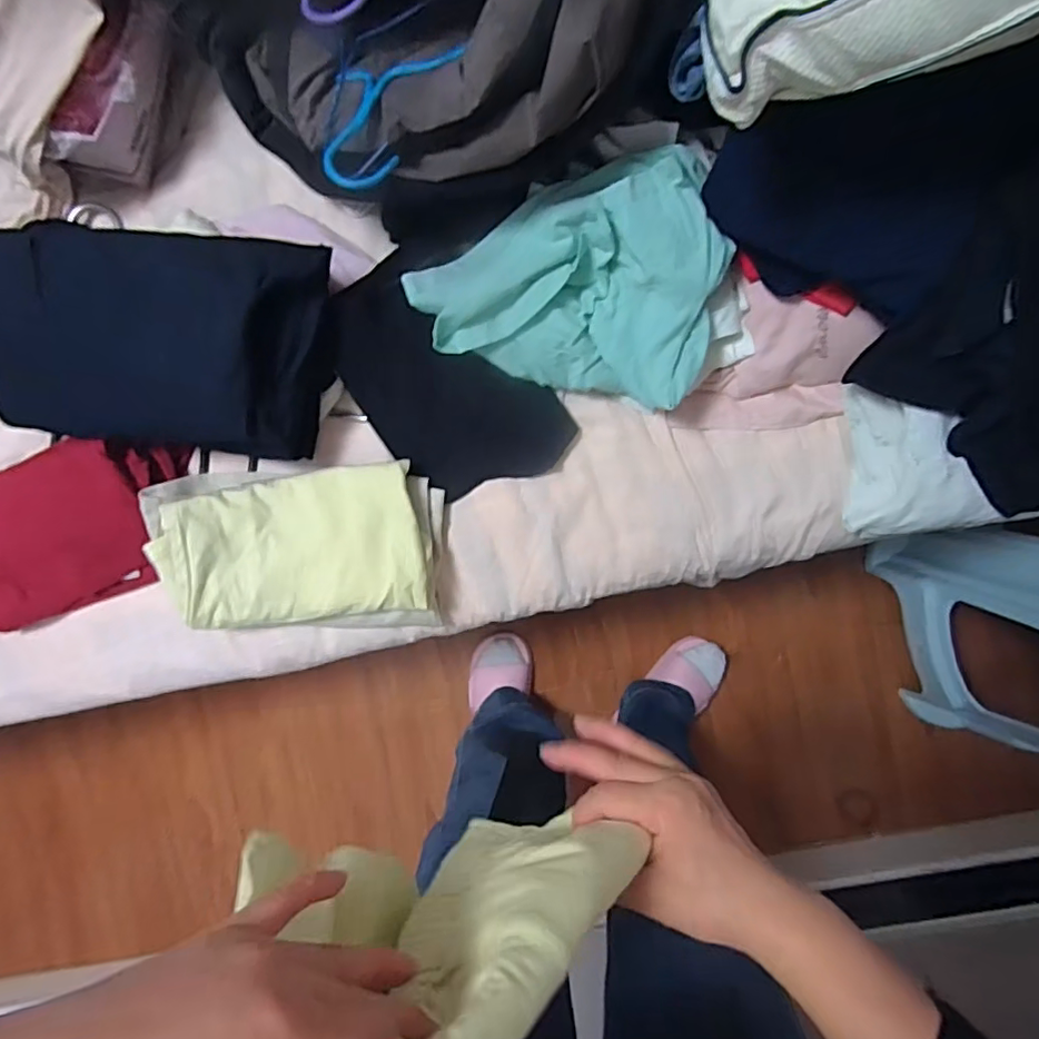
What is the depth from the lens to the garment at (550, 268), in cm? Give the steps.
Opposite edges: (403, 277), (726, 277)
Real size across the view ~ 29.2 cm
Size in the image = 726 - 403 = 323 px
Focal length ~ 620 px
Depth = focal length * real size / size in the image = 620 * 29.2 / 323 = 56.0 cm
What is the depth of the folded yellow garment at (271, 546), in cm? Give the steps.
Opposite edges: (145, 546), (435, 540)
Real size across the view ~ 28.9 cm
Size in the image = sqrt((435 - 145)**2 + (546 - 540)**2) = 290 px
Depth = focal length * real size / size in the image = 620 * 28.9 / 290 = 61.8 cm
